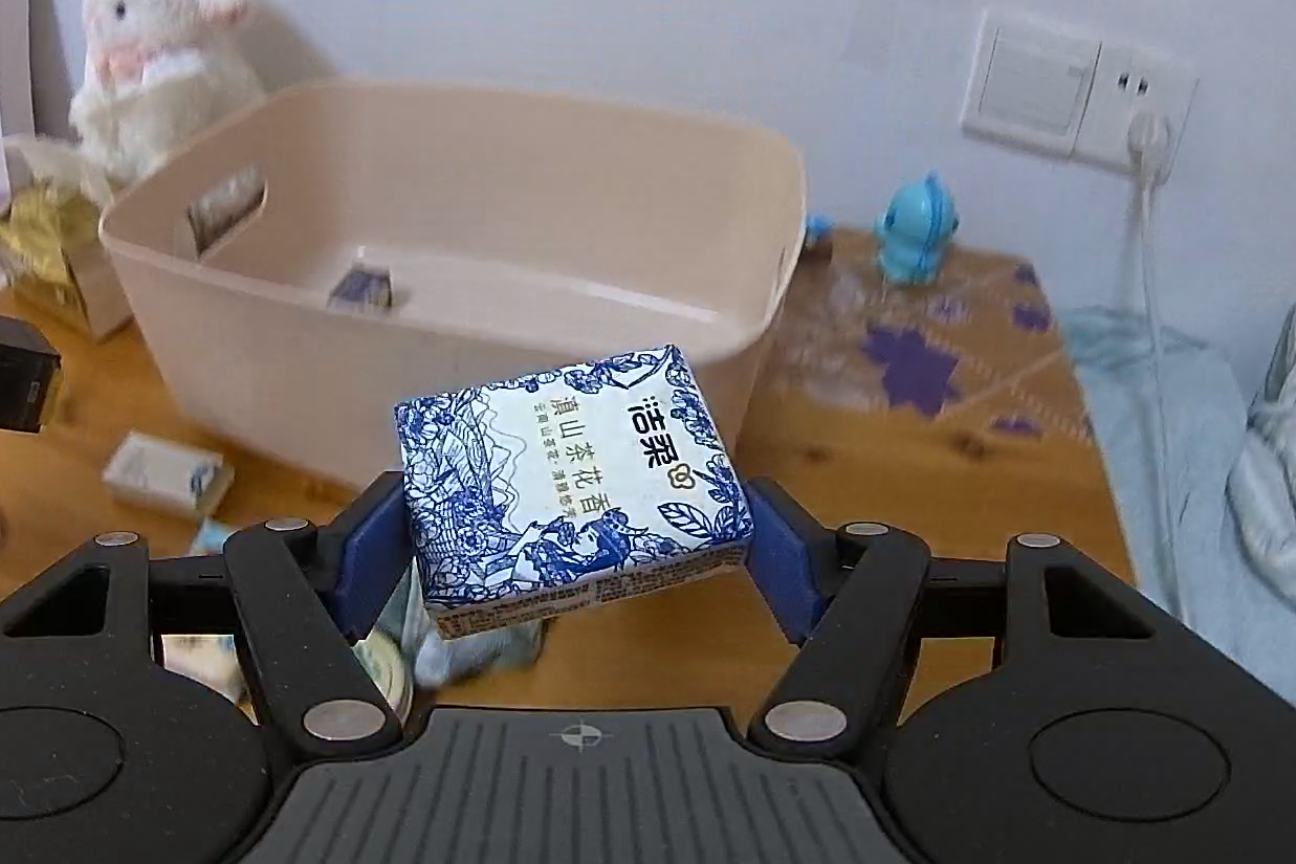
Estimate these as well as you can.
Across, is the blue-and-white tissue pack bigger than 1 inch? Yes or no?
Yes.

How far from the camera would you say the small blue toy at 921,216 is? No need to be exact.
18 inches.

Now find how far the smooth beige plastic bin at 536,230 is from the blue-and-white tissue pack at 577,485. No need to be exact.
13 inches.

